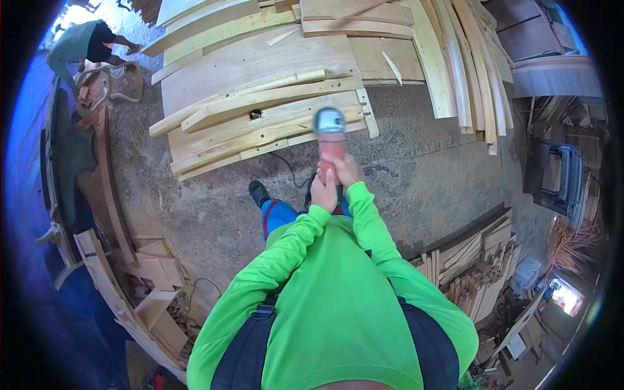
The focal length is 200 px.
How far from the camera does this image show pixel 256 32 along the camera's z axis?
1.746 feet

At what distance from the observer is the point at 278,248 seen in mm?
430

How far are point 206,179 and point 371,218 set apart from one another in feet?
4.488

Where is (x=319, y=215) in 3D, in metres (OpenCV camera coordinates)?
(0.021, 0.066, 0.486)

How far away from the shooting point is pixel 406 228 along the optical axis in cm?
147.4

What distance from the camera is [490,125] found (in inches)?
19.30

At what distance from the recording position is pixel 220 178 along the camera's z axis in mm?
1411

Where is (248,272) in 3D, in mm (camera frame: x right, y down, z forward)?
(-134, 182, 391)

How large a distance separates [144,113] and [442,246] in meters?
2.952

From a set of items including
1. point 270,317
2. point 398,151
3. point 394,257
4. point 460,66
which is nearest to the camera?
point 270,317

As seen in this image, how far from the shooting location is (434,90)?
0.573 metres

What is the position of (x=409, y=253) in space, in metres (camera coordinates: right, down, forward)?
(0.901, 0.592, 1.590)

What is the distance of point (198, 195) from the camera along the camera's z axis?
1425mm

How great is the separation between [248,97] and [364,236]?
0.481 metres

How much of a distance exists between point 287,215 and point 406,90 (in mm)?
1272

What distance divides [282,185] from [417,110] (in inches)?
46.75

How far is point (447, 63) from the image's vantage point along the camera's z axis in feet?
1.759

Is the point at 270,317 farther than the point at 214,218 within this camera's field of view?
No

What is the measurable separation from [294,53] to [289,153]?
880 millimetres

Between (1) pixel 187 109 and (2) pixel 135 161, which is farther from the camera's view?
(2) pixel 135 161

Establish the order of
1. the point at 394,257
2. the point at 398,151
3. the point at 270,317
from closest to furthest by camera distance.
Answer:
the point at 270,317 < the point at 394,257 < the point at 398,151

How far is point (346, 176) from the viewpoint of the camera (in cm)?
48.1
